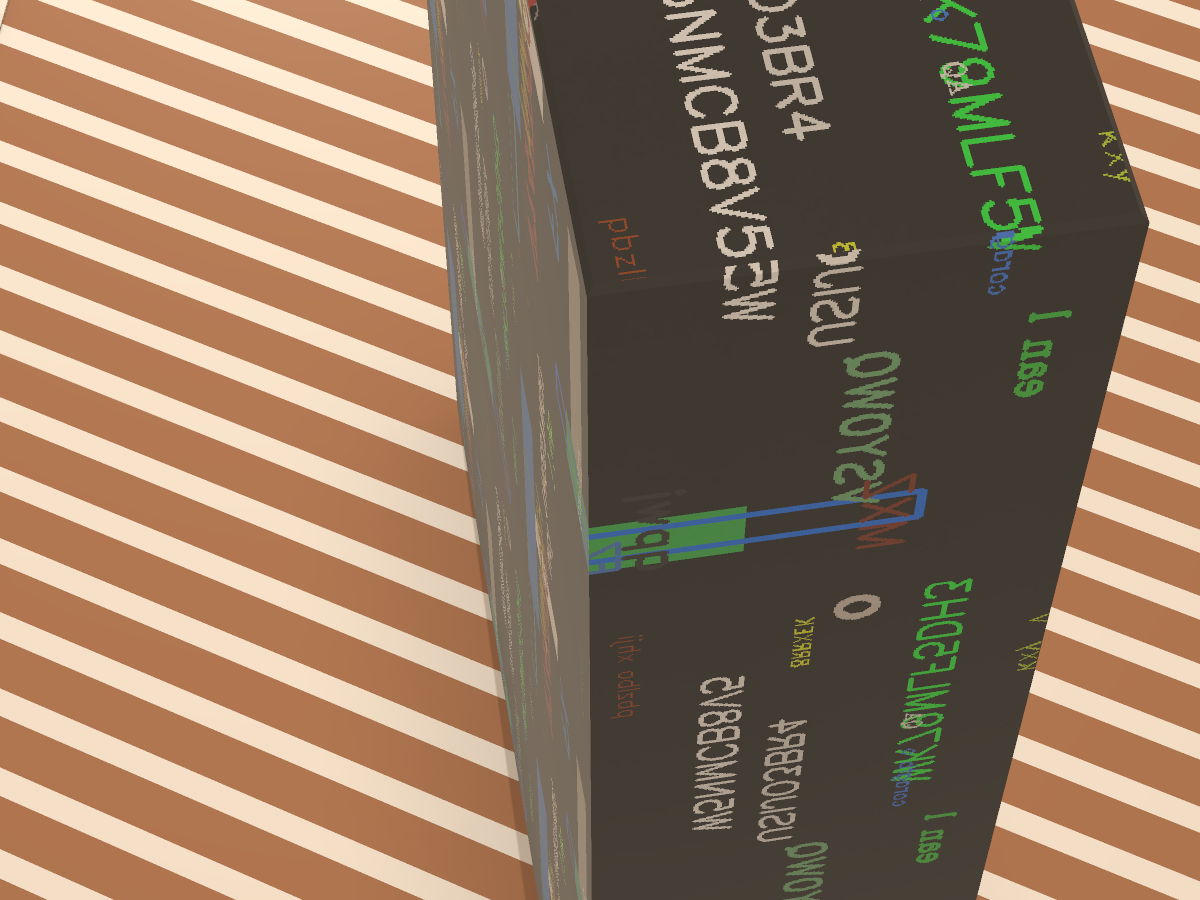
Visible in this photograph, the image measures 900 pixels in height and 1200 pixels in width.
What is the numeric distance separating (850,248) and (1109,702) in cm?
31.0

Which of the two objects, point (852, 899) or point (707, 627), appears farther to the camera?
point (852, 899)

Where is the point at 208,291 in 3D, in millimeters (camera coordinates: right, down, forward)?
(-85, -34, 627)

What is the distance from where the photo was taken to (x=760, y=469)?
308 millimetres

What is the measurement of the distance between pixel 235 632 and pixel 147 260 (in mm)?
97

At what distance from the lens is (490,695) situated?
57.2 cm

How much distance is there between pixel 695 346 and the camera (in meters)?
0.287

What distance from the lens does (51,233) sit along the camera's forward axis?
63.6 centimetres

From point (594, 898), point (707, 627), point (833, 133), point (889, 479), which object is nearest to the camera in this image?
point (833, 133)

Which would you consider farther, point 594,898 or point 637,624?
point 594,898

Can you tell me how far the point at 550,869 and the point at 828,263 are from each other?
0.753 feet

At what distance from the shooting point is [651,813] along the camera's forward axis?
0.372 meters

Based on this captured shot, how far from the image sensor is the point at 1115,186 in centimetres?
28.3

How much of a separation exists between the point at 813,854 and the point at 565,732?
0.038m

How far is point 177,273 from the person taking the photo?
630 millimetres

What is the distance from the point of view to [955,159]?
0.285 metres

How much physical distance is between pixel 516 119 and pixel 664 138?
0.052 m

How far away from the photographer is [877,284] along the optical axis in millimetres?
283

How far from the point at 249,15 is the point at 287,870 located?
0.217m

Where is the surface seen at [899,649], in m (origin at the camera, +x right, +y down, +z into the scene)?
(0.036, 0.024, 0.346)

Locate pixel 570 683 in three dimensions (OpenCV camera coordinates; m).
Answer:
(-0.004, 0.030, 0.375)

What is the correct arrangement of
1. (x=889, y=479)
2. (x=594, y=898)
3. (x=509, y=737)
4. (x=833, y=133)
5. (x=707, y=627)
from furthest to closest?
(x=509, y=737) > (x=594, y=898) > (x=707, y=627) > (x=889, y=479) > (x=833, y=133)

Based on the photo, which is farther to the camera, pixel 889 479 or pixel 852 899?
pixel 852 899
